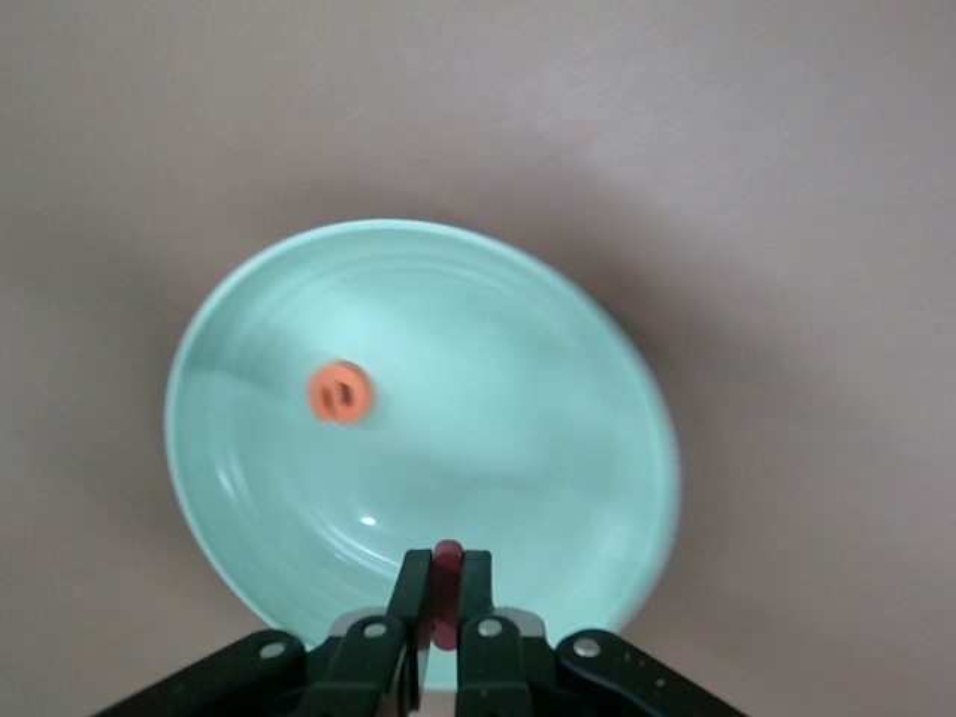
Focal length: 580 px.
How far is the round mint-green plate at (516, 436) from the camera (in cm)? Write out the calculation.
Real span ≈ 19.3 cm
Edge pixels: (166, 434), (671, 428)
Apparent span = sqrt((671 - 166)^2 + (434 - 428)^2) = 505 px
Depth = focal length * real span / apparent span = 580 * 19.3 / 505 = 22.2 cm
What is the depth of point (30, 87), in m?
0.224
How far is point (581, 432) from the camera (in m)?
0.219
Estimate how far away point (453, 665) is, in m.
0.251
